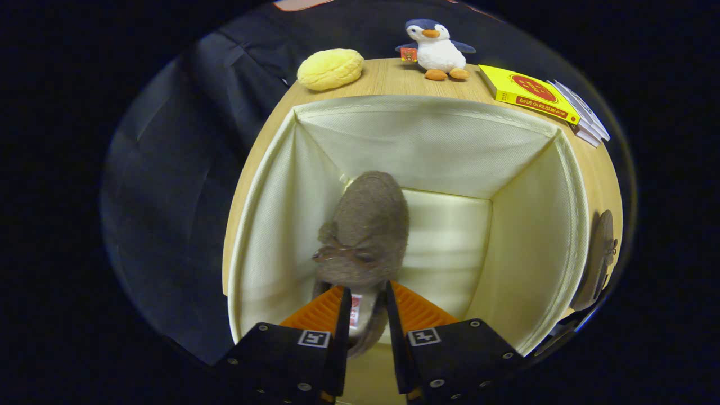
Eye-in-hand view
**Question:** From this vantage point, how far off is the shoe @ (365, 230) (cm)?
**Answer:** 14.6 centimetres.

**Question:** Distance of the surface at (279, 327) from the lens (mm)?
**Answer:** 66 millimetres.

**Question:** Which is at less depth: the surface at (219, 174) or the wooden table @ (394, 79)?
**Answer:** The wooden table @ (394, 79).

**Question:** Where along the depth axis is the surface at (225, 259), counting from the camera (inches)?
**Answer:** 11.8 inches.

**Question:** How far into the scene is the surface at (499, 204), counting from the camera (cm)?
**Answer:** 18.4 centimetres.

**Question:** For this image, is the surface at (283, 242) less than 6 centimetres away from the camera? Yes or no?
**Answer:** No.

